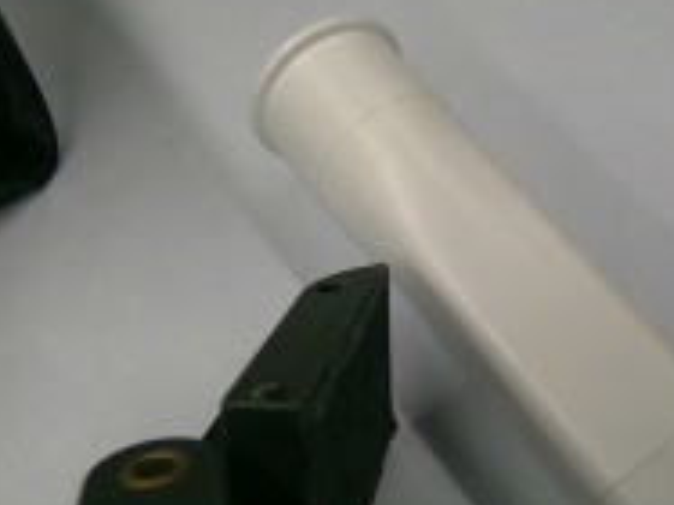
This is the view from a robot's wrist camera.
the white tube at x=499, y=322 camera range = 0.09 metres
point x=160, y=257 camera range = 0.13 metres
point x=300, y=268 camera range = 0.13 metres
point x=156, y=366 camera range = 0.12 metres
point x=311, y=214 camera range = 0.13 metres
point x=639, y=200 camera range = 0.12 metres
